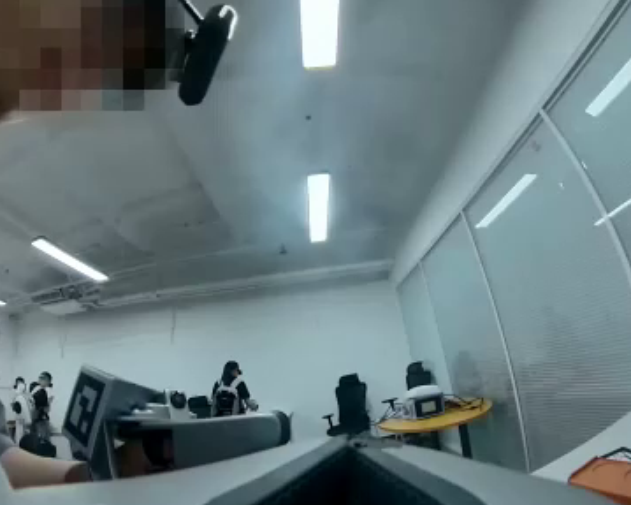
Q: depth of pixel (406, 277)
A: about 3620 mm
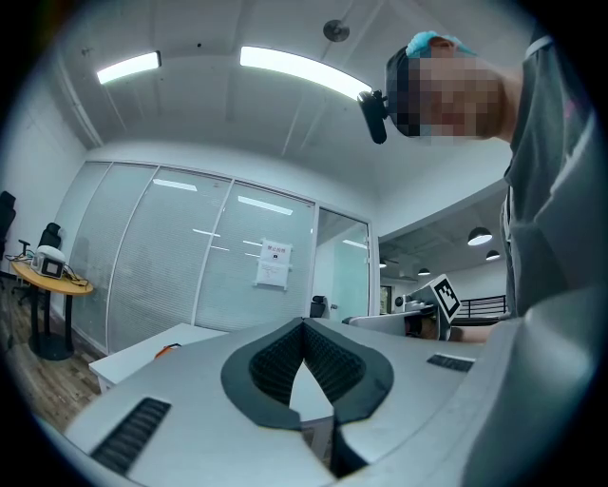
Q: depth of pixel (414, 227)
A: about 1648 mm
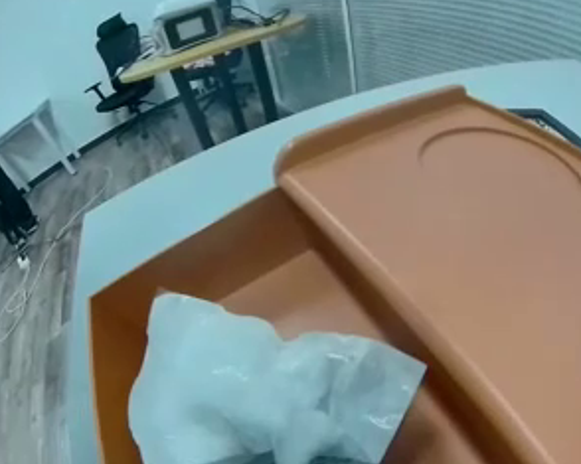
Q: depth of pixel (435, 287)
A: about 93 mm
